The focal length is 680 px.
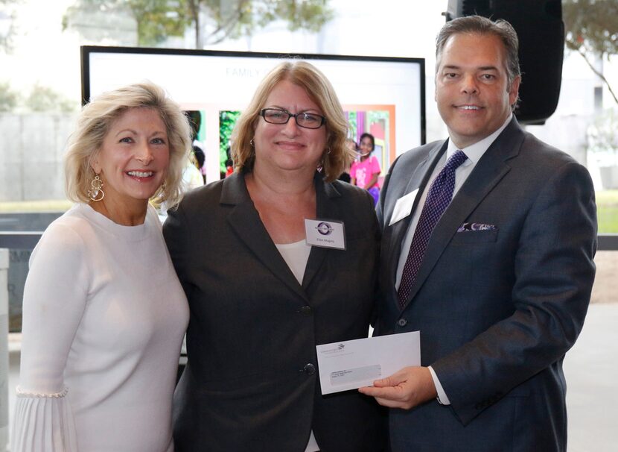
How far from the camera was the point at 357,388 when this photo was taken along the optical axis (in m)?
2.28

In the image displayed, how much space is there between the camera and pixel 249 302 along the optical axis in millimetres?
2182

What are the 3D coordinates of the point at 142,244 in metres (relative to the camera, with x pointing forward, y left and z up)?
(2.17, 0.53, -0.06)

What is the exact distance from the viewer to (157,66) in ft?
10.9

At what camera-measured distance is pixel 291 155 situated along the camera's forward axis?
234cm

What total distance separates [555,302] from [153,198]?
4.42 feet

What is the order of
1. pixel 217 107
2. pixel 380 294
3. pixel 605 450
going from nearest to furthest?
pixel 380 294, pixel 217 107, pixel 605 450

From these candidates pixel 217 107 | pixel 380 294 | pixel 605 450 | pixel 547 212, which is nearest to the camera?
pixel 547 212

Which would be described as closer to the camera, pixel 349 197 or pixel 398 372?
pixel 398 372

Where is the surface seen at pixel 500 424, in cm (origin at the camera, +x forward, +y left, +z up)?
(214, -60, -62)

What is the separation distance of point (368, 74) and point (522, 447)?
6.86ft

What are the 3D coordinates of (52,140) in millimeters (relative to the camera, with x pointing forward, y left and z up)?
(4766, 1789, 595)

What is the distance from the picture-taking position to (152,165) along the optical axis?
2123mm

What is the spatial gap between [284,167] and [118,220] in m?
0.58

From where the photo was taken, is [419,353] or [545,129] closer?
[419,353]

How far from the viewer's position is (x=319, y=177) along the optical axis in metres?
2.54

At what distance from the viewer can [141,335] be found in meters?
2.02

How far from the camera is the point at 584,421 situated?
4.69m

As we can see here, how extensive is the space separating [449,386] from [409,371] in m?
0.13

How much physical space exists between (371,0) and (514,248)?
343 cm

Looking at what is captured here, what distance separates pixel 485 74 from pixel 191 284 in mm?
1195

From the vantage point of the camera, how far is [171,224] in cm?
236

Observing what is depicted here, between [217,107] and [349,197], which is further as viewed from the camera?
[217,107]
